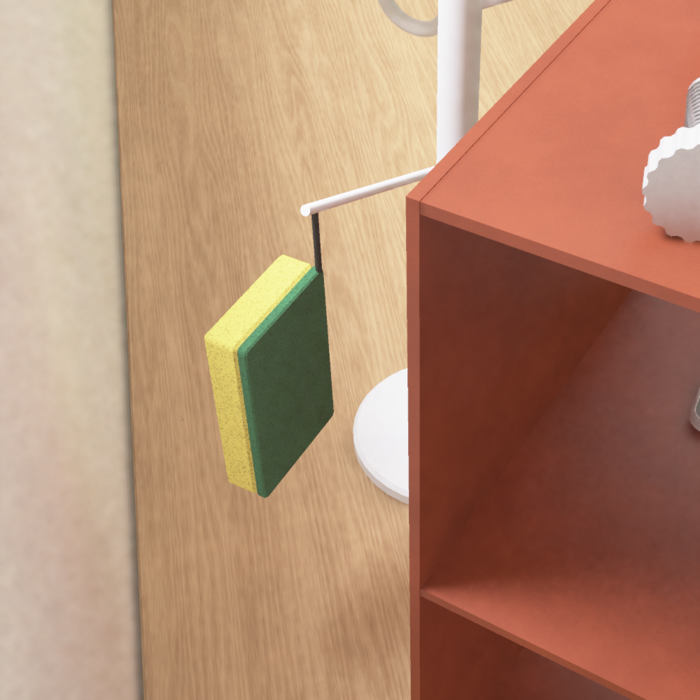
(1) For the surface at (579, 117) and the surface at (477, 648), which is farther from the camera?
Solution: The surface at (477, 648), it's more distant.
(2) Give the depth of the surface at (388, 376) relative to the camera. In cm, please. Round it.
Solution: Maybe 101 cm.
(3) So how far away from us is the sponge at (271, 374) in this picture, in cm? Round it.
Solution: Depth: 66 cm.
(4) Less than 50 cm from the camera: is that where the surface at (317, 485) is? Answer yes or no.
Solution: no
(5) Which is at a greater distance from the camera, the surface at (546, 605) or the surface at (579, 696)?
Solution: I think the surface at (579, 696).
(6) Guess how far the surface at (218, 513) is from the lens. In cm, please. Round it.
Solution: The camera is 91 cm from the surface at (218, 513).
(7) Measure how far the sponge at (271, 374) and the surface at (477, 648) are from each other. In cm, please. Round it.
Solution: Just about 20 cm.
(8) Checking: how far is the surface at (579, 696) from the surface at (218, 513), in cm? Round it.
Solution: Best guess: 28 cm.
